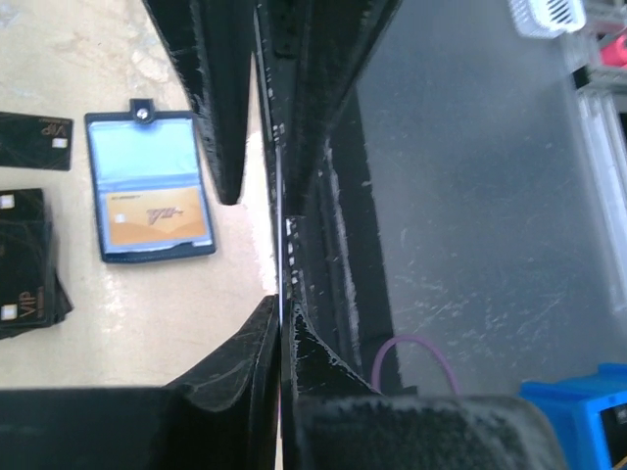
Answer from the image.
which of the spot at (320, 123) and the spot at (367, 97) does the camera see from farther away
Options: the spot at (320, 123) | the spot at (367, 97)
the spot at (367, 97)
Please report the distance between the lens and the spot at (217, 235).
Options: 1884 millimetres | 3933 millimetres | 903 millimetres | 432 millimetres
432 millimetres
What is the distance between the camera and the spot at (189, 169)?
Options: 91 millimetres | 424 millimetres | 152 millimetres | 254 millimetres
424 millimetres
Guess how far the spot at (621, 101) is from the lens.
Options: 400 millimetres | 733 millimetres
733 millimetres
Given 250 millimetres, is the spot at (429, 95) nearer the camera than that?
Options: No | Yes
No
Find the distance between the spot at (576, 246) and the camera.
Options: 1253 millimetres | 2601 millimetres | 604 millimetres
604 millimetres
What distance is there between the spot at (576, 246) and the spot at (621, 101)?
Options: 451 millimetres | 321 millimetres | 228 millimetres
321 millimetres
